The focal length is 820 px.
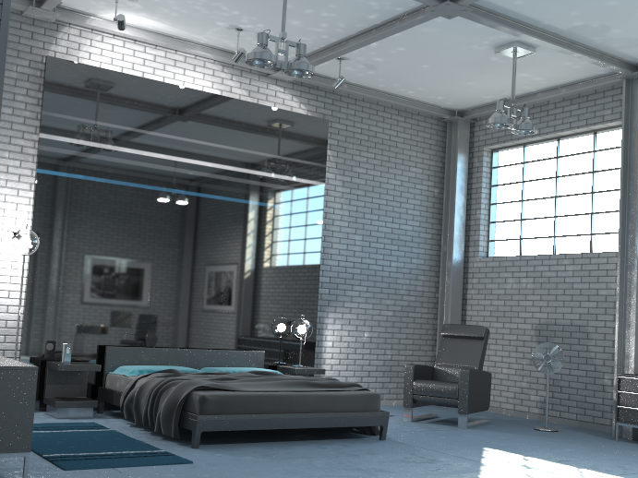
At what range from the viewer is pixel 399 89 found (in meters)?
10.3

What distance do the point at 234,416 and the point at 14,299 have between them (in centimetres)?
289

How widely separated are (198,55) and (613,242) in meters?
5.20

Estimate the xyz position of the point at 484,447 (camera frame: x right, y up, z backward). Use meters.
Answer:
(1.49, -1.87, -7.29)

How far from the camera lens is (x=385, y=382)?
34.6 feet

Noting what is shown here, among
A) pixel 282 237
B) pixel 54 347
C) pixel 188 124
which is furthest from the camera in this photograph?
pixel 282 237

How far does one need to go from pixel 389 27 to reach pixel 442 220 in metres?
3.71

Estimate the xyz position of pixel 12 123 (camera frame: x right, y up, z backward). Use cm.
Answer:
(-300, 113, -811)

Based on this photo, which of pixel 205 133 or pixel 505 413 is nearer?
pixel 205 133

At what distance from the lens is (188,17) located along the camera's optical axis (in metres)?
8.31

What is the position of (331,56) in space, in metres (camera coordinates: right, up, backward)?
(0.13, 1.96, -8.85)

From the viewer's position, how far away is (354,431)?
25.8 ft

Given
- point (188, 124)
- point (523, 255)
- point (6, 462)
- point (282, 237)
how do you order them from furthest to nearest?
1. point (523, 255)
2. point (282, 237)
3. point (188, 124)
4. point (6, 462)

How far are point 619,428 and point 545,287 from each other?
215 cm

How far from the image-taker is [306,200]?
9.81 metres

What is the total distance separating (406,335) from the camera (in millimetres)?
10777

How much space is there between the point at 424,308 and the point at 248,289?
110 inches

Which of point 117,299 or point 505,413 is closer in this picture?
point 117,299

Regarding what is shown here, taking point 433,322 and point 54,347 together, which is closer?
point 54,347

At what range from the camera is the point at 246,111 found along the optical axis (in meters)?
9.41

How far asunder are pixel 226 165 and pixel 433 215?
10.7 ft

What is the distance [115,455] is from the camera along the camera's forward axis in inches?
227

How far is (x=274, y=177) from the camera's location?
9.58m
